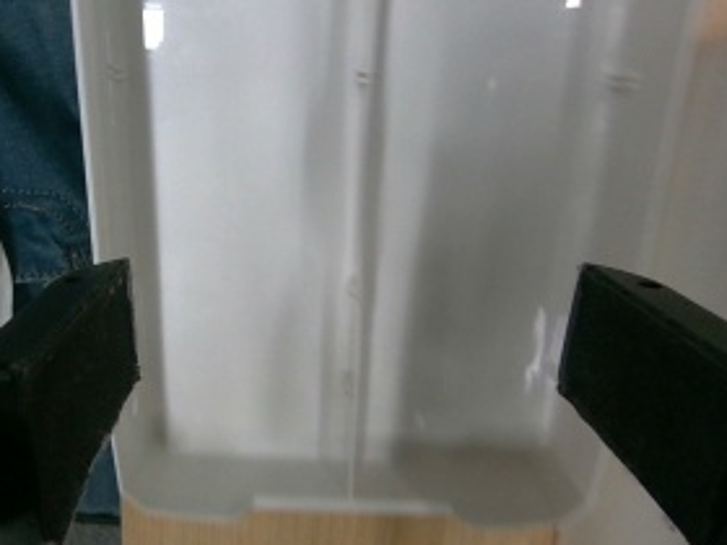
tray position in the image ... 263,219
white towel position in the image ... no white towel in view
